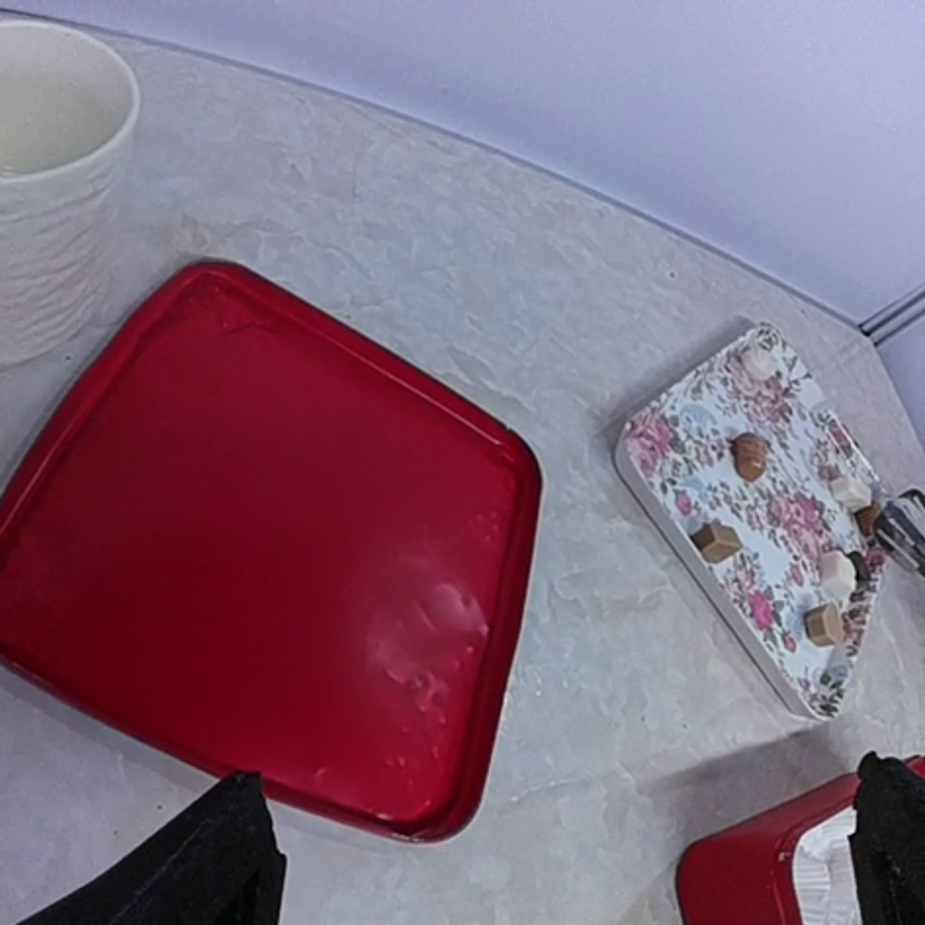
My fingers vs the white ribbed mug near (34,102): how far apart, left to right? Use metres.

Probably 0.188m left.

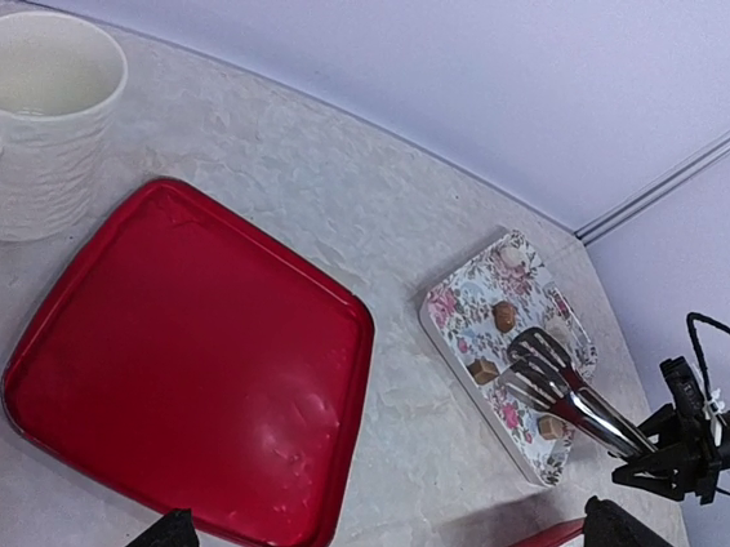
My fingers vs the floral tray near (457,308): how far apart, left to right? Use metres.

Probably 0.067m right.

